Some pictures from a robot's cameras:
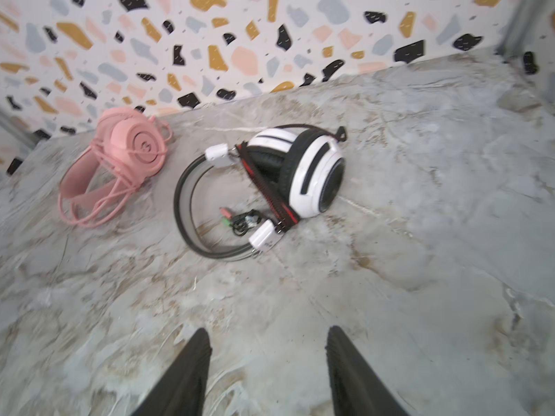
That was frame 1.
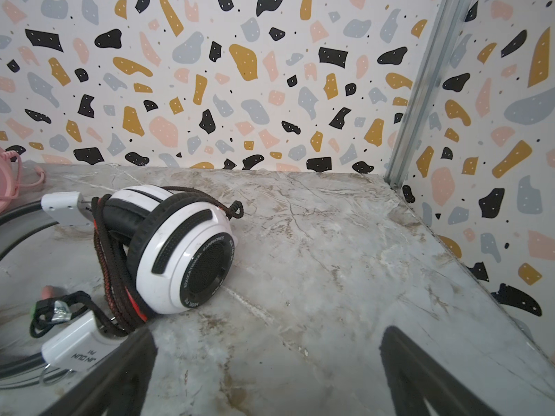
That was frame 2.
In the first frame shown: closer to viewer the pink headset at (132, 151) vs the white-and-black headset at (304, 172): The white-and-black headset.
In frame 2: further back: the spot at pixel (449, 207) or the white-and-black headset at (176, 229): The spot at pixel (449, 207).
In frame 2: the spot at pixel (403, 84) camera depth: 45 cm.
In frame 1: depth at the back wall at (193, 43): 48 cm.
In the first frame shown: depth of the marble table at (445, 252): 27 cm.
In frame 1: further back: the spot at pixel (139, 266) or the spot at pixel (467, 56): The spot at pixel (467, 56).
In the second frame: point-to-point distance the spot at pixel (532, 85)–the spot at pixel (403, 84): 19 cm.
